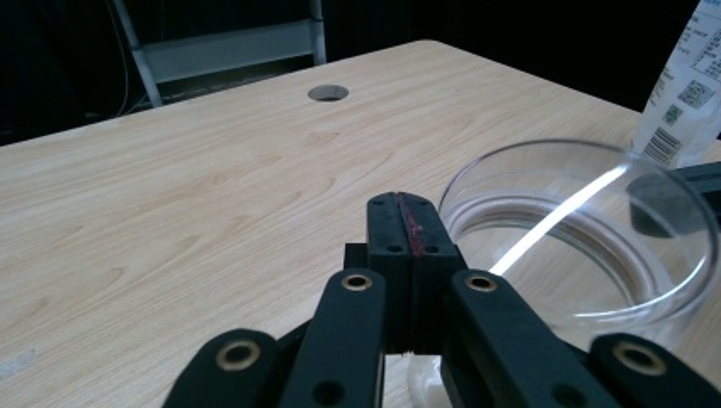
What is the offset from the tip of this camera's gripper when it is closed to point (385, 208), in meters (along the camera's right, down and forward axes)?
(-0.003, -0.006, -0.012)

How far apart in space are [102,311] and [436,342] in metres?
0.222

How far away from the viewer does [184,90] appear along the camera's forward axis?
4.947ft

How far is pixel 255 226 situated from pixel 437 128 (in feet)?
0.705

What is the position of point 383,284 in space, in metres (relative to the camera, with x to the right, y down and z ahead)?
(0.004, 0.015, 0.070)

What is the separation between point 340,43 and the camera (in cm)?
171.5

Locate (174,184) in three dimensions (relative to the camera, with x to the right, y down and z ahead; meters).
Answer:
(-0.158, -0.017, 0.311)

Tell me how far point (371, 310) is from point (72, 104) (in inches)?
60.66

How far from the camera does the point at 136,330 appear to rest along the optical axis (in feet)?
0.685

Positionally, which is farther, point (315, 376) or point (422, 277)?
point (422, 277)

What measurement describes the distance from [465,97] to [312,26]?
1384 mm

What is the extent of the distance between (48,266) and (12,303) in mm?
29

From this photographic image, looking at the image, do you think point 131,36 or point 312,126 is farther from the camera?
point 131,36

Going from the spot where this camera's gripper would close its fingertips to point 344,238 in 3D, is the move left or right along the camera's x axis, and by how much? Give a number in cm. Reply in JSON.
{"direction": "left", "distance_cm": 2.1}

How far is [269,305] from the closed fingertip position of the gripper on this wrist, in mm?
137

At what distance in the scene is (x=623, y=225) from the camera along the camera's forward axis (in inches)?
4.80

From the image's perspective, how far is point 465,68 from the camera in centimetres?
50.8

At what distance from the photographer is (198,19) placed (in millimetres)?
1440

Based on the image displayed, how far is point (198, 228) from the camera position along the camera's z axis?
0.891 feet

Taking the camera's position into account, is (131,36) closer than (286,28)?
Yes

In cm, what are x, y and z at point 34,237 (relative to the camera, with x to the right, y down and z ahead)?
(-23.6, 2.4, 26.5)

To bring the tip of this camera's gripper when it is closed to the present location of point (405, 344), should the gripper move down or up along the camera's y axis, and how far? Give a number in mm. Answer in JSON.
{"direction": "down", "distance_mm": 24}

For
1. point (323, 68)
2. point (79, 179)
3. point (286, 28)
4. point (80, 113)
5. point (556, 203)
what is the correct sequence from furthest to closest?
point (286, 28) > point (80, 113) > point (323, 68) > point (79, 179) > point (556, 203)

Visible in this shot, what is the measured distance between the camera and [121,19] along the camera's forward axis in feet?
4.231

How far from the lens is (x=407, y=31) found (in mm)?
1403

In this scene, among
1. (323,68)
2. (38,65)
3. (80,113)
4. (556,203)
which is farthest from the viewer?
(80,113)

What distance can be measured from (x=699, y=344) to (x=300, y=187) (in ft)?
0.898
